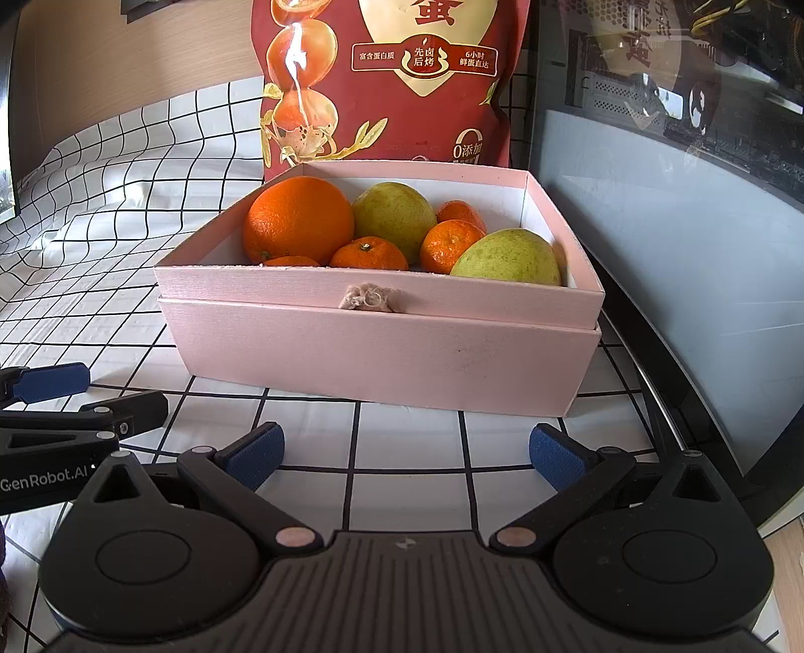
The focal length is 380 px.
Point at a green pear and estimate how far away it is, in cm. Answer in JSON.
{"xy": [392, 212], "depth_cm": 23.4}
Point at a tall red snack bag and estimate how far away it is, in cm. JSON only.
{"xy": [364, 78], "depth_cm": 25.2}
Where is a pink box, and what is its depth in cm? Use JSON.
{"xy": [487, 345], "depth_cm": 14.3}
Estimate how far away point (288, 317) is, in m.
0.146
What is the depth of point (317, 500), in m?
0.133
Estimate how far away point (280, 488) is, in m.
0.136
